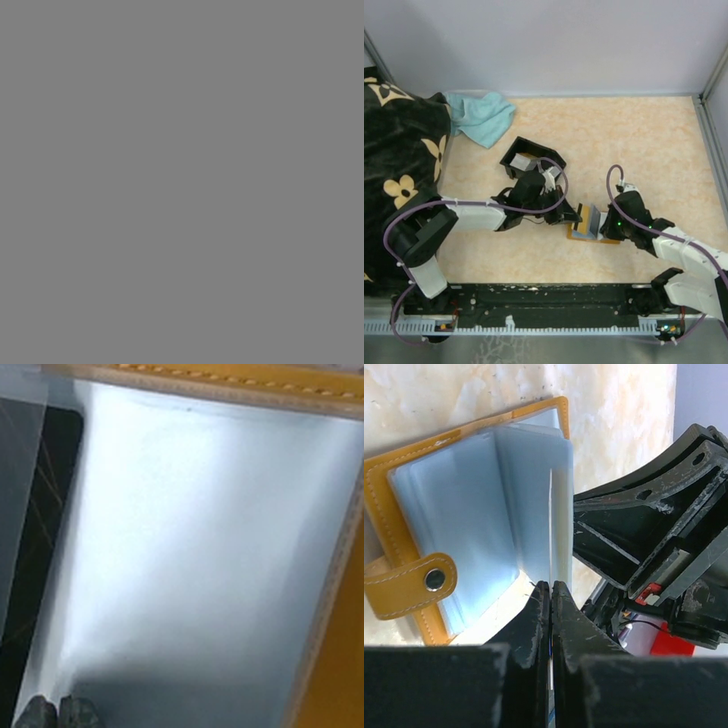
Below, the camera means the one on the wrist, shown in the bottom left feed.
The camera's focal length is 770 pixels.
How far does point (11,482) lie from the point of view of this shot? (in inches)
Looks like 5.3 inches.

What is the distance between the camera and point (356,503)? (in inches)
It's 4.9 inches away.

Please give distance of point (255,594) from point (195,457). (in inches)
Approximately 1.0 inches.

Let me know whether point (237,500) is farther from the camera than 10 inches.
no

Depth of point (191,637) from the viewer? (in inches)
Depth: 5.3 inches.

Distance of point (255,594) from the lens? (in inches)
Approximately 5.1 inches.

